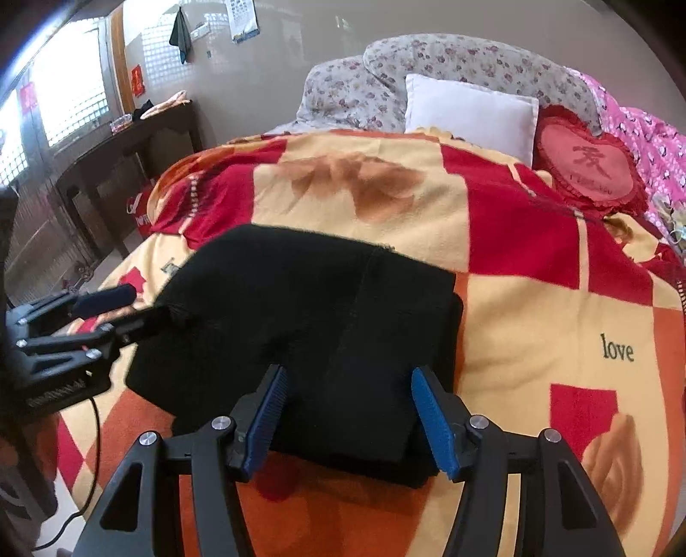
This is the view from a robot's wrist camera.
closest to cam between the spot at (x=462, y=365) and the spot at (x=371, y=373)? the spot at (x=371, y=373)
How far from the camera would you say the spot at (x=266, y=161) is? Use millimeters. approximately 348 mm
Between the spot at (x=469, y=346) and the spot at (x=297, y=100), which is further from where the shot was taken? the spot at (x=297, y=100)
